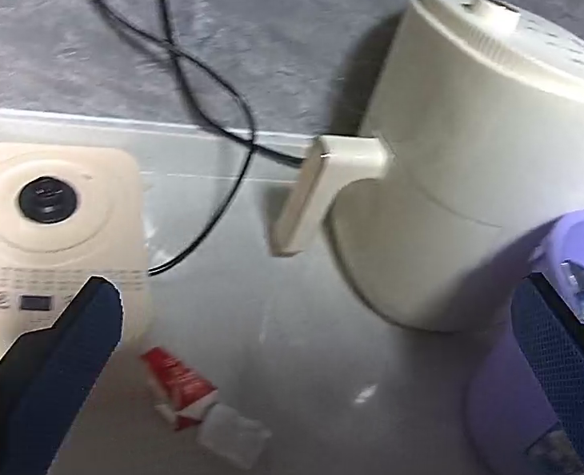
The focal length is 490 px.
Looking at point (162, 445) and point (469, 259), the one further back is point (469, 259).
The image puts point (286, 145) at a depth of 51.9 cm.
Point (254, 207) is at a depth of 50.2 cm.
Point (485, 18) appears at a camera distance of 30.3 cm.
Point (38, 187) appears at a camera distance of 38.6 cm.
